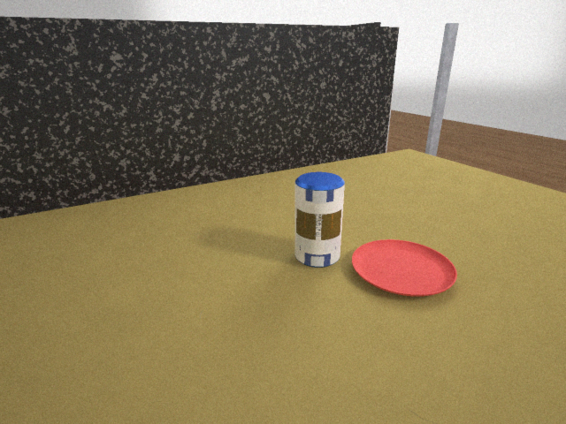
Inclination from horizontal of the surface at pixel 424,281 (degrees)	0
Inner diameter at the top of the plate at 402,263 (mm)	132
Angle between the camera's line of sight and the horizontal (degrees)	24
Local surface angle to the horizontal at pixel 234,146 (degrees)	90
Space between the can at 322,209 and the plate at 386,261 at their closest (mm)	18
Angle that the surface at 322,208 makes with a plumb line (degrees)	0
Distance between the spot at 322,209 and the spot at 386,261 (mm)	131
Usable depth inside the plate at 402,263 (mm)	9
